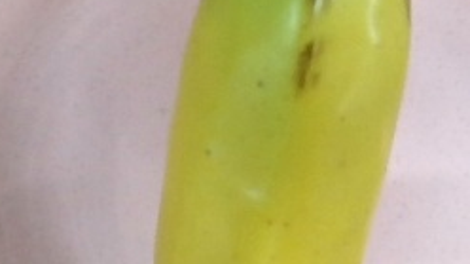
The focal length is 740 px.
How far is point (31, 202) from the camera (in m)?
0.203
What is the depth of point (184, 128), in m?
0.128
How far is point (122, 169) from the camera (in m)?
0.204
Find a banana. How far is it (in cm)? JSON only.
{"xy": [296, 54], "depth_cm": 11.4}
